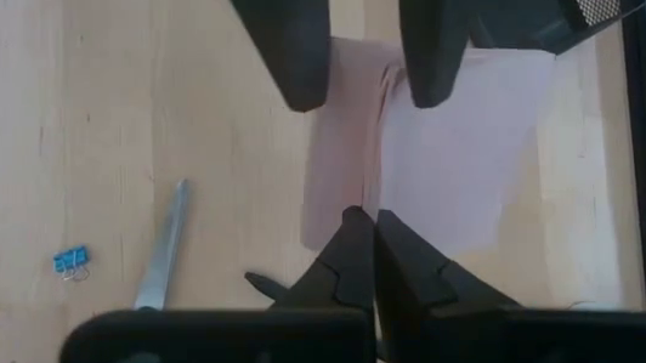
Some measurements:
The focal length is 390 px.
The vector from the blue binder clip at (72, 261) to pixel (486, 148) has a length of 21.7 centimetres.
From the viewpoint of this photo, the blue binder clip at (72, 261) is 21.7 centimetres away.
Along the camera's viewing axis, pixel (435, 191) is 12.8 centimetres out.
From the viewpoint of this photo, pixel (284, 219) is 25.4 centimetres away.
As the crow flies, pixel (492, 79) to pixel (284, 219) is 16.3 centimetres.
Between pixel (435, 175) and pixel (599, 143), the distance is 28.4 centimetres.
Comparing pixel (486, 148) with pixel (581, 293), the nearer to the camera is pixel (486, 148).
